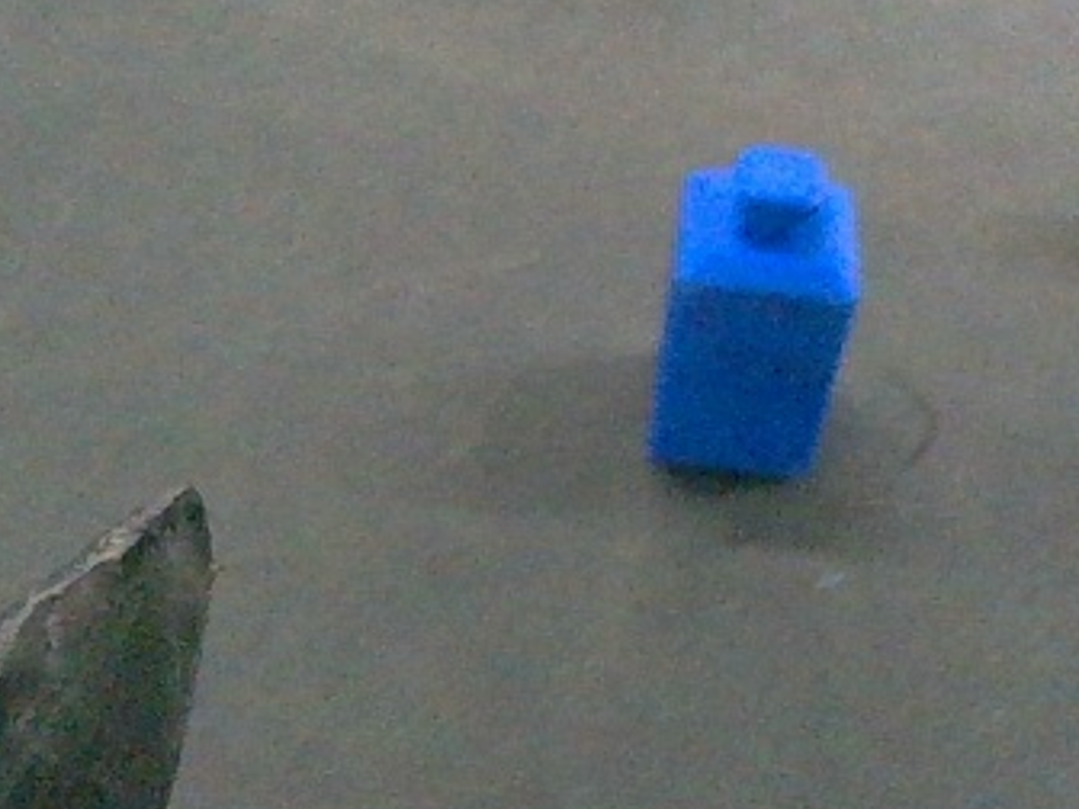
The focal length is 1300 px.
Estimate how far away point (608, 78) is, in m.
0.527
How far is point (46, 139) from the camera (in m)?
0.459
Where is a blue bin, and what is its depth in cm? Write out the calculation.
Pixel: (765, 296)
Endpoints: (670, 299), (849, 324)
Size in the image = sqrt((849 - 670)^2 + (324 - 299)^2) = 181 px
Actual size ≈ 4.5 cm
Depth = focal length * actual size / size in the image = 1300 * 4.5 / 181 = 32.3 cm
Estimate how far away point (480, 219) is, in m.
0.447
